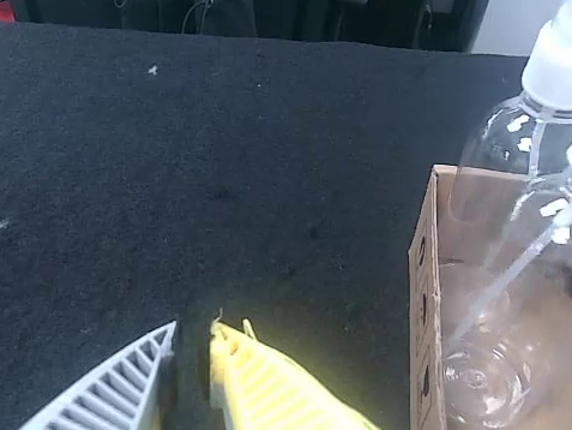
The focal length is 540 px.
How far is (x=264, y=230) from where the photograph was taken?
0.312m

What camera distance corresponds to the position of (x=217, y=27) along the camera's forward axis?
64.7 centimetres

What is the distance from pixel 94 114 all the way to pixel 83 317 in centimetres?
18.8

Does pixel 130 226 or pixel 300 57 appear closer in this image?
pixel 130 226

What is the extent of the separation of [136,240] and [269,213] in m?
0.079

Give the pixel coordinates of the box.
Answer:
[427,312]

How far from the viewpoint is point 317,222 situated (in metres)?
0.316

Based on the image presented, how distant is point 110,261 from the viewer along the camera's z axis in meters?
0.292

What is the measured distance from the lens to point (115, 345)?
0.251 metres

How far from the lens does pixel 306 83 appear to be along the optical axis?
43.4 cm

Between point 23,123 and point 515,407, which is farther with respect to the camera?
point 23,123

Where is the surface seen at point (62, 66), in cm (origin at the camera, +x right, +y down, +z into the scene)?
(-18.7, -12.4, 45.1)

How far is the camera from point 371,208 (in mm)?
325

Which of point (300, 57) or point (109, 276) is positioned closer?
point (109, 276)

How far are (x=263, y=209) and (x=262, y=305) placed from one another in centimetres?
7.2

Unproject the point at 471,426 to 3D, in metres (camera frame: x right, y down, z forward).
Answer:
(0.078, 0.089, 0.231)

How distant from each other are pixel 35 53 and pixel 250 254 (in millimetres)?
309

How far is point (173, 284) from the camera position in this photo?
281mm
